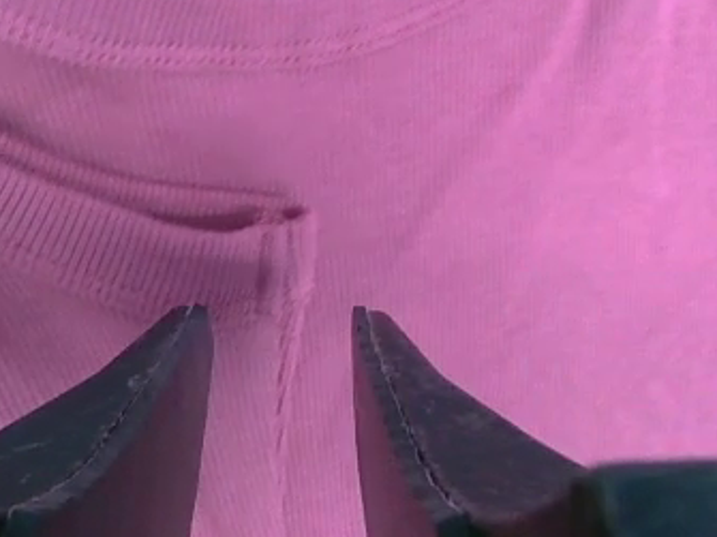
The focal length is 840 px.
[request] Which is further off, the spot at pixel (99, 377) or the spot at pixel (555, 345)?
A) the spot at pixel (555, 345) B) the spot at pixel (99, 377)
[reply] A
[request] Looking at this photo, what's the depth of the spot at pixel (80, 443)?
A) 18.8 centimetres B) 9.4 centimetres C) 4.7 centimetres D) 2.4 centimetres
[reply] B
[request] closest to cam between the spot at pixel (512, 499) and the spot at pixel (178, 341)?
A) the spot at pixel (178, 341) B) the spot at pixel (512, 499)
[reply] B
